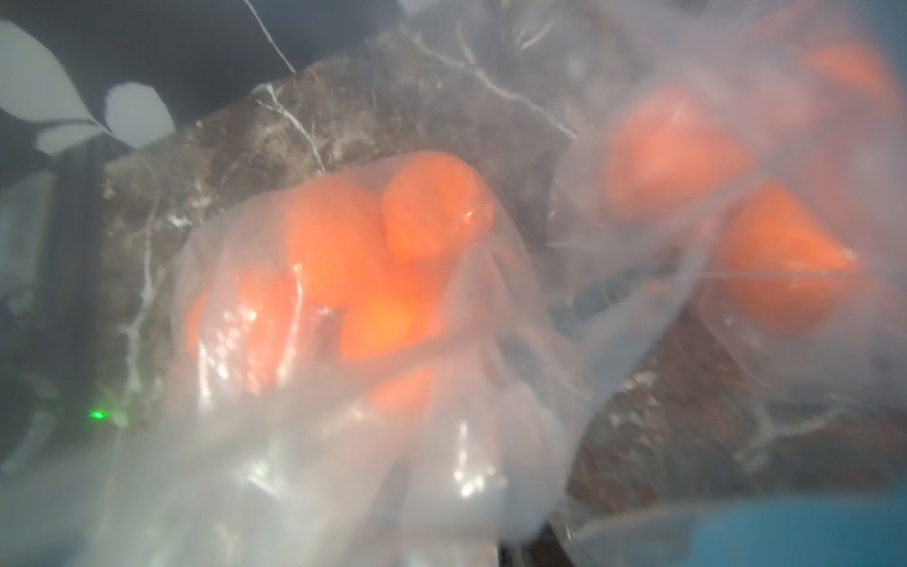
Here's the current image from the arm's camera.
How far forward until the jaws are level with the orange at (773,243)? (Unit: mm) about 80 mm
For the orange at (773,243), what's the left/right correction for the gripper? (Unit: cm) 14.9 cm right
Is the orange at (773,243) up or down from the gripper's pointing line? up
